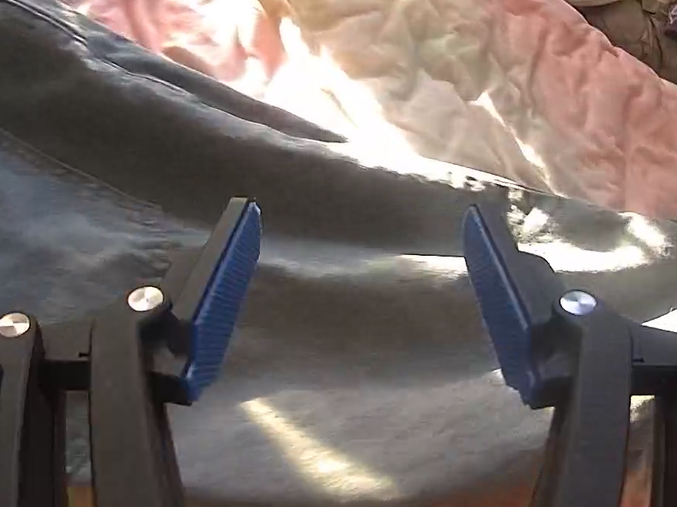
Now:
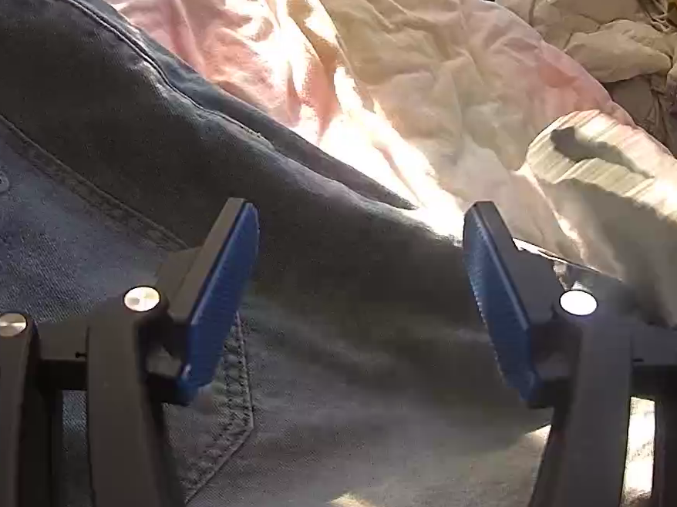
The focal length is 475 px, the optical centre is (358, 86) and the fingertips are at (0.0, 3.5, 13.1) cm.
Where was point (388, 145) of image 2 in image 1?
[334, 88]
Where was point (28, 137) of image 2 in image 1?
out of view
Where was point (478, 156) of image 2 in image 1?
[432, 89]
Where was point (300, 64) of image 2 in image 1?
[247, 21]
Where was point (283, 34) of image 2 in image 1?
out of view
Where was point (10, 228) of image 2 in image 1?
out of view
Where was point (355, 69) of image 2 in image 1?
[301, 18]
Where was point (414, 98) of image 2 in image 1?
[363, 38]
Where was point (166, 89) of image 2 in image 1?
[96, 62]
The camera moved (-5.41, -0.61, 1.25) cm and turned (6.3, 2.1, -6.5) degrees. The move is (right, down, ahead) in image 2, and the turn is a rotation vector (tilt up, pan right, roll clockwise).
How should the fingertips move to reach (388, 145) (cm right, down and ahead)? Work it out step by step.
In image 1: (334, 88)
Lens distortion: small
Without the rotation = (334, 88) rotated by (-6.3, -2.1, 6.5) degrees = (313, 137)
Parallax in x = 313 - 388 = -75 px
Pixels from centre = 313 - 358 = -45 px
Depth = (focal length * move right - pixels from centre * move ahead) / parallax = (475 * (-5.41) - (-45) * 1.25) / (-75) = (-2569.75 - (-56.25)) / (-75) = -2513.5 / (-75) = 33.5 cm
Right of the camera = (x - centre x) * depth / focal length = (388 - 358) * 33.5 / 475 = 2.1 cm
Down from the camera = (y - centre y) * depth / focal length = (145 - 86) * 33.5 / 475 = 4.2 cm
Offset = (right, down, depth) - fingertips = (2.1, 4.2, 33.5) - (0.0, 3.5, 13.1) = (2.1, 0.7, 20.4) cm
Between the fingers? no
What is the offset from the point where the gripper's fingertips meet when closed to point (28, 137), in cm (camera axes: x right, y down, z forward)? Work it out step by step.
In image 1: out of view, so can't triangulate
Depth by eye ≈ 15.8 cm
Right of the camera ≈ -13.4 cm
Down from the camera ≈ 2.1 cm
Offset = (right, down, depth) - fingertips = (-13.4, 2.1, 15.8) - (0.0, 3.5, 13.1) = (-13.4, -1.4, 2.7) cm
Between the fingers? no
